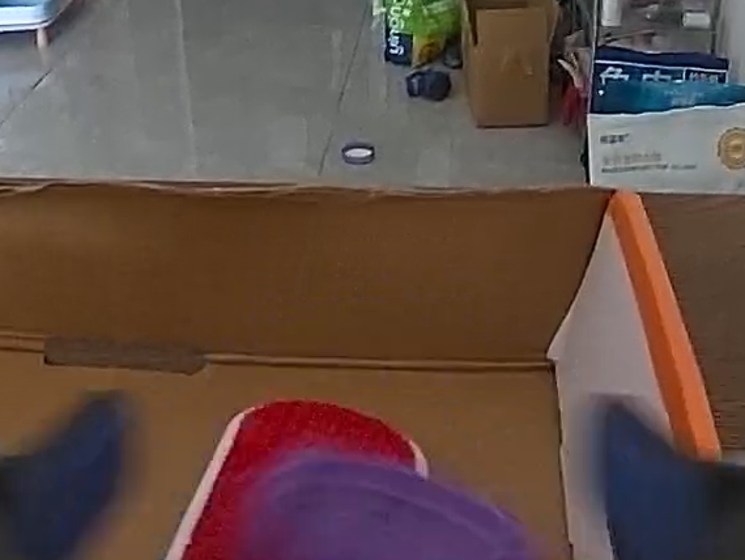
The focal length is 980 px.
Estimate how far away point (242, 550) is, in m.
0.184
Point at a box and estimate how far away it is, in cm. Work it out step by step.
Pixel: (507, 12)
Endpoints: (463, 49), (552, 46)
Size in the image = √((552 − 463)² + (49 − 46)²) = 89 px
True size ≈ 19.1 cm
Distance from the camera = focal length × true size ÷ size in the image = 980 × 19.1 ÷ 89 = 210.3 cm
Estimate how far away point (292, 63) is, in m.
2.516
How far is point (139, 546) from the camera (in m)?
0.259
